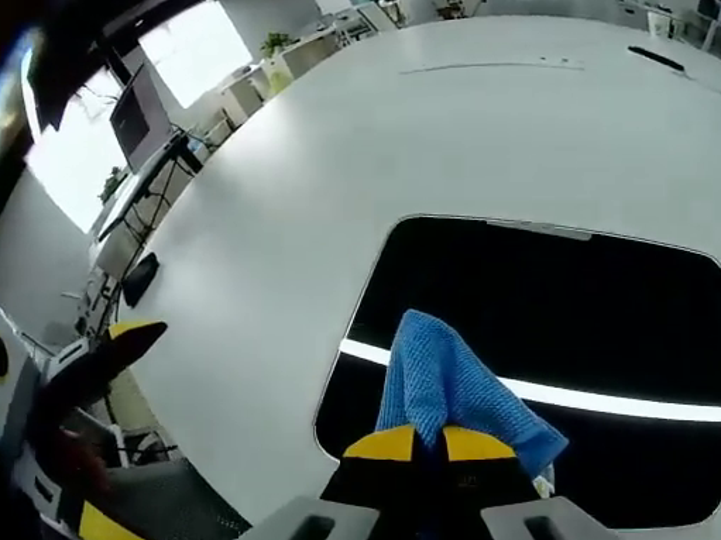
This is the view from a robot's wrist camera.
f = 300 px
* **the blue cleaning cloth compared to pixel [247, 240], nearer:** blue cleaning cloth
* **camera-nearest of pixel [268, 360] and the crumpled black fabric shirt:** not found
